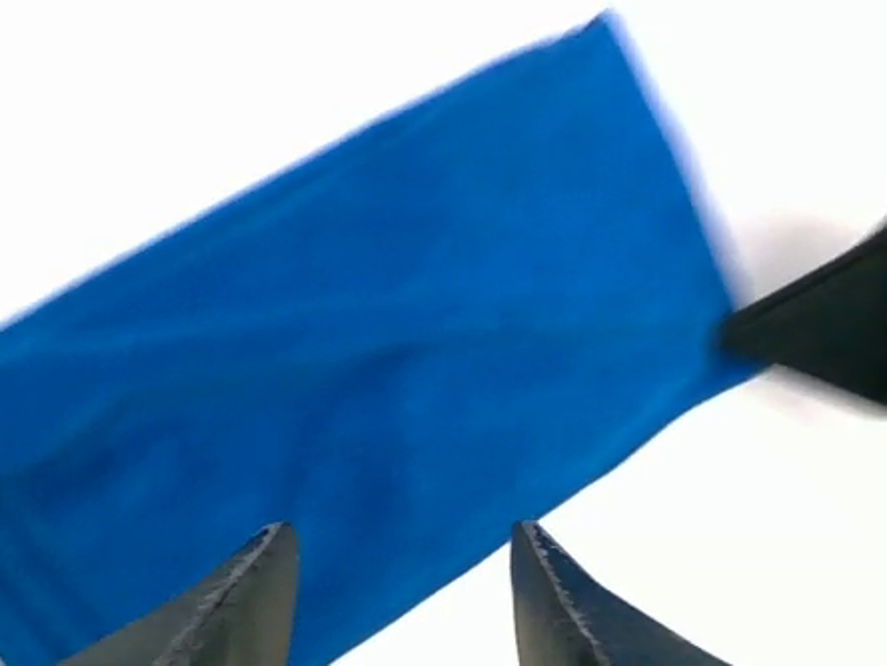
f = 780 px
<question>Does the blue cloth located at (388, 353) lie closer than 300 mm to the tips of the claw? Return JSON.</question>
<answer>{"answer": true}</answer>
